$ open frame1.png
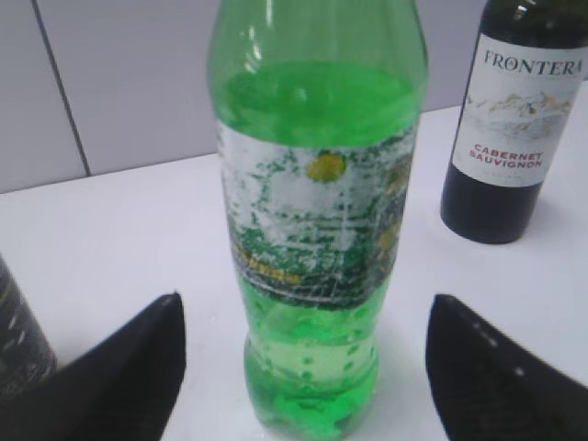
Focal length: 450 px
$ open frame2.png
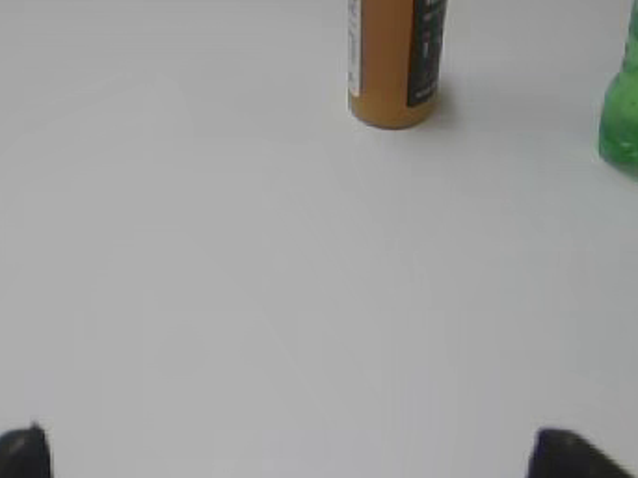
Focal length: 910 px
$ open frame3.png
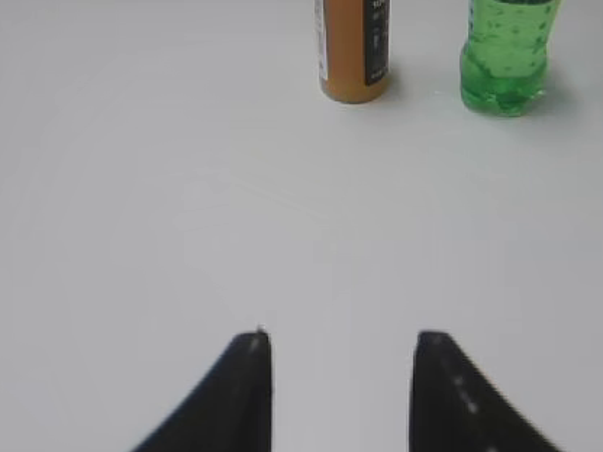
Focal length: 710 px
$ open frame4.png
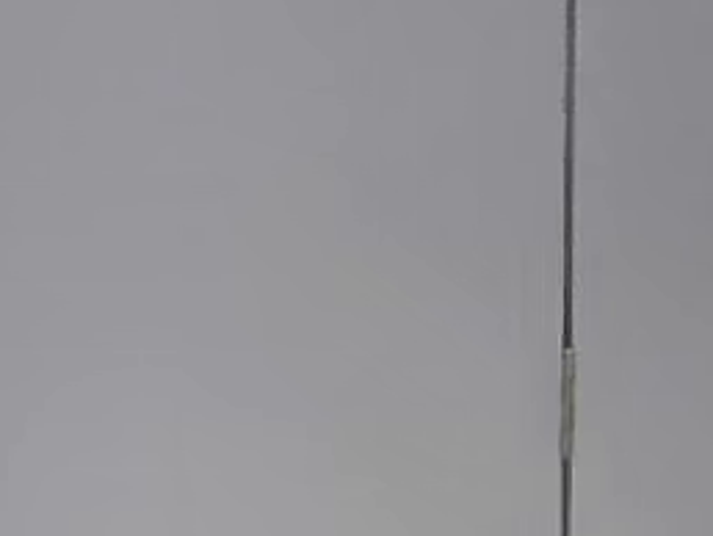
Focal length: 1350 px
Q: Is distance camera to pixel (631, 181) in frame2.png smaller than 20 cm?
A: no
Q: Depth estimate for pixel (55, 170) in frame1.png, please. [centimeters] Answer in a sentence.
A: The z-distance from the camera to pixel (55, 170) in frame1.png is 38.3 cm.
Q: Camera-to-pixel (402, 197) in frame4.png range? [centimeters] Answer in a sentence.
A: Pixel (402, 197) in frame4.png appears at a camera distance of 46.6 cm.
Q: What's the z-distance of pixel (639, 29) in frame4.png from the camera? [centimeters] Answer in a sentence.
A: From where the picture was taken, pixel (639, 29) in frame4.png is about 45.6 cm away.
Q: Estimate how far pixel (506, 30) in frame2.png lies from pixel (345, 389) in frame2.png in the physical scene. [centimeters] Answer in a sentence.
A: Going straight from pixel (345, 389) in frame2.png to pixel (506, 30) in frame2.png covers 28.4 cm.
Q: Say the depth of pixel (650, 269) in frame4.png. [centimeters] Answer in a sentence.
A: Along the camera's viewing axis, pixel (650, 269) in frame4.png is 48.0 cm out.
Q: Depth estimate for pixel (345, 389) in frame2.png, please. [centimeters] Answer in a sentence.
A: Pixel (345, 389) in frame2.png has a depth from the camera of 38.4 cm.
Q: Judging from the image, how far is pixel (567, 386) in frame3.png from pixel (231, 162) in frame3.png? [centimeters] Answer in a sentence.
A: Pixel (567, 386) in frame3.png and pixel (231, 162) in frame3.png are 24.0 cm apart.
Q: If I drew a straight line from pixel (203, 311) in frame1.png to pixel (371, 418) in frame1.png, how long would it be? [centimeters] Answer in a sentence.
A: The Euclidean distance from pixel (203, 311) in frame1.png to pixel (371, 418) in frame1.png measures 11.6 cm.
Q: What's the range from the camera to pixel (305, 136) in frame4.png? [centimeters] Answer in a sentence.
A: The z-distance from the camera to pixel (305, 136) in frame4.png is 45.8 cm.
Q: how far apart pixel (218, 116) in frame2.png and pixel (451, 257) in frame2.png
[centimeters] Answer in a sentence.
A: Going straight from pixel (218, 116) in frame2.png to pixel (451, 257) in frame2.png covers 15.8 cm.
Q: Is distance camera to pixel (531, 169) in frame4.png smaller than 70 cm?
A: yes
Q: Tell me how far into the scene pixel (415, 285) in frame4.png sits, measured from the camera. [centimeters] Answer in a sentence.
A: The scene depth at pixel (415, 285) in frame4.png is 47.6 cm.
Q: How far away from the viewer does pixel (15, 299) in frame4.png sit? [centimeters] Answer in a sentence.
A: Pixel (15, 299) in frame4.png lies at roughly 46.7 cm from the camera.
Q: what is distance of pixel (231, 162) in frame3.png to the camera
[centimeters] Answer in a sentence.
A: Seen from the camera, pixel (231, 162) in frame3.png lies at a depth of 46.1 cm.
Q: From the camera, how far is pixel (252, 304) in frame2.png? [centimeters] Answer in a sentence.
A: As far as I can tell, pixel (252, 304) in frame2.png is 41.4 cm from the camera.
